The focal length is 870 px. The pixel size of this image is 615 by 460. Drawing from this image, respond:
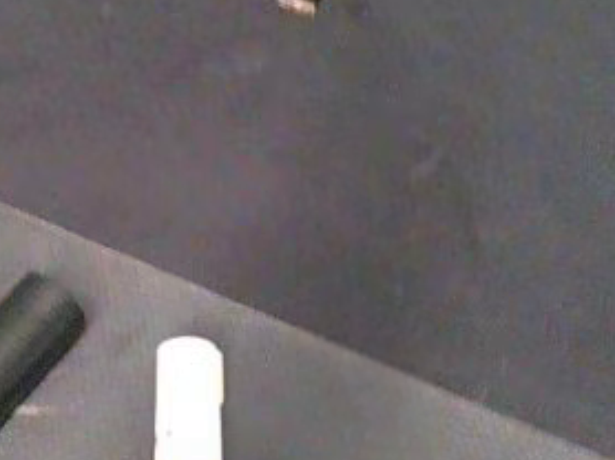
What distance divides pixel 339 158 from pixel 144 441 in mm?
105

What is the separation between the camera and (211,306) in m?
0.219

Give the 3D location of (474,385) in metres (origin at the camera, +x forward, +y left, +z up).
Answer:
(0.222, -0.040, -0.038)

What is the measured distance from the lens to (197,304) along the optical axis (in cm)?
21.9

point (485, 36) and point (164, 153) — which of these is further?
point (485, 36)

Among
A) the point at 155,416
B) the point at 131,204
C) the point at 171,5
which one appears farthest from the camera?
the point at 171,5

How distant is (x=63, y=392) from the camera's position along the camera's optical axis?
0.646 ft

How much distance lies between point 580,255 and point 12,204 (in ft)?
0.509

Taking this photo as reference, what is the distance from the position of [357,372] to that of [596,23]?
16.7 centimetres

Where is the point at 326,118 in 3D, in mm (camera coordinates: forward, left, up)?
(267, -5, 33)

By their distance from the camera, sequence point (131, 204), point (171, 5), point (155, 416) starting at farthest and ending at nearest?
1. point (171, 5)
2. point (131, 204)
3. point (155, 416)

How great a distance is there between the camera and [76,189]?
0.234 metres

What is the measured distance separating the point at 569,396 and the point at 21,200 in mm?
149

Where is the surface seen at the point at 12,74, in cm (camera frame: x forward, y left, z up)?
(25.6, 9.0, 4.8)

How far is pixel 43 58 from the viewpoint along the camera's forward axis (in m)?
0.262

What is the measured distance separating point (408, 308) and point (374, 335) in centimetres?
1.3

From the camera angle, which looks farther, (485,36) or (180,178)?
(485,36)

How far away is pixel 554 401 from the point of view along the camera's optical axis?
0.734 ft

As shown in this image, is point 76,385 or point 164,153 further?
point 164,153

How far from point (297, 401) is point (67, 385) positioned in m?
0.055

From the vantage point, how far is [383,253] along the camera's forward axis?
0.791ft

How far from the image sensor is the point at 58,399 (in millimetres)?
196

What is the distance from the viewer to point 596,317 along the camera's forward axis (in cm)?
24.1
